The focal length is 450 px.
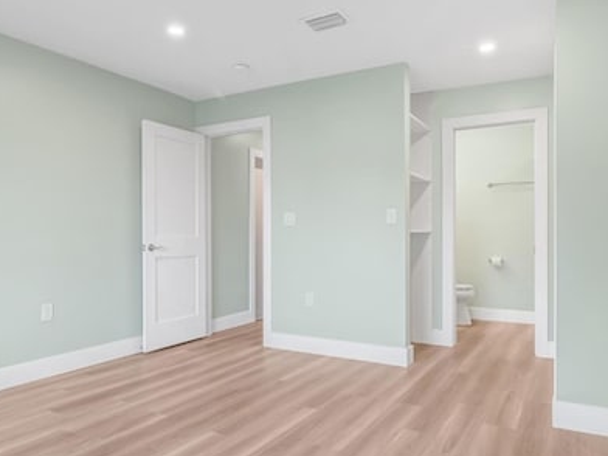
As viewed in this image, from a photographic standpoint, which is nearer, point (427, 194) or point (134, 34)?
point (134, 34)

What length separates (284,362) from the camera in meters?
3.62

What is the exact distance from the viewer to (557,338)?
2372 millimetres

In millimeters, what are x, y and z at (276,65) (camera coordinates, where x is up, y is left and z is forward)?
(1317, 218, 3727)

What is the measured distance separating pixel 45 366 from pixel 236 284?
7.46 ft

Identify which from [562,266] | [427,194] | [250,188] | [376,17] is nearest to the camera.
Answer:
[562,266]

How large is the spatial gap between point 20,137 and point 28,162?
17cm

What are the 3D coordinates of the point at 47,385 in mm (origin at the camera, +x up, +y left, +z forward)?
(-1099, 1781, 3101)

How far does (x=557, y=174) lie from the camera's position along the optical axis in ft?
7.92

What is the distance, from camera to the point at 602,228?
2.29 m

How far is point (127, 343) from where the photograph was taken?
3.91m

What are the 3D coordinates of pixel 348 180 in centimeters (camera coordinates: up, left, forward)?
(40, -38, 385)

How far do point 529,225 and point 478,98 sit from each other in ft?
6.80

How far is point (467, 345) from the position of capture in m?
4.18

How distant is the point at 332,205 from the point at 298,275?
71 cm

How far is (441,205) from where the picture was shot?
4205 mm

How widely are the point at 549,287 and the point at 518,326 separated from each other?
1527 mm

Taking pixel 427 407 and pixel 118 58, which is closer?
pixel 427 407

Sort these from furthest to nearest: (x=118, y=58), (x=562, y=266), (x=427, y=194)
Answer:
(x=427, y=194)
(x=118, y=58)
(x=562, y=266)

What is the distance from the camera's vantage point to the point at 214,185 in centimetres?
500

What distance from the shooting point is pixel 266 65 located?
373cm

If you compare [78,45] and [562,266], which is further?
[78,45]

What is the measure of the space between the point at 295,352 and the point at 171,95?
108 inches
